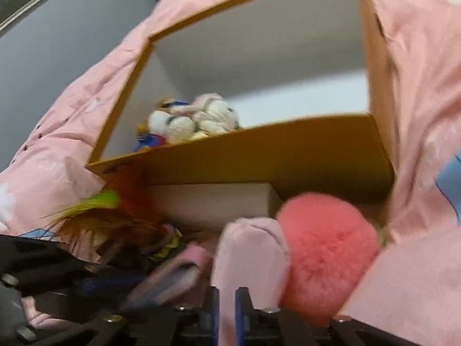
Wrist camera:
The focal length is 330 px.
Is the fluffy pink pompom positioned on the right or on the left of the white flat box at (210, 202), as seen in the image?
right
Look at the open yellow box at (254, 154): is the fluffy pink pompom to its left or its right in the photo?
right
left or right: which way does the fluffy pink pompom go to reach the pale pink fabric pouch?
left
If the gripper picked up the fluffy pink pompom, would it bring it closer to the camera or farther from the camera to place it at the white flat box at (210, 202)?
farther
